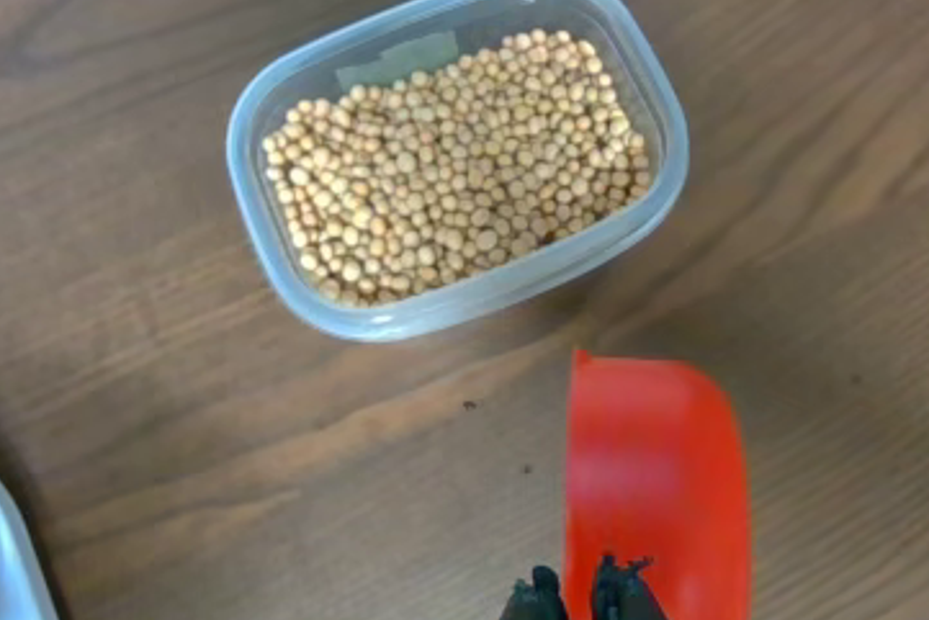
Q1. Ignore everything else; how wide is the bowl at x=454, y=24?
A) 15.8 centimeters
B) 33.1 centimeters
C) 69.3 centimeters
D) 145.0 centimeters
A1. A

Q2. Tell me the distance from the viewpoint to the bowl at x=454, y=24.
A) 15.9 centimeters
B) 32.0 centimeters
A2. B

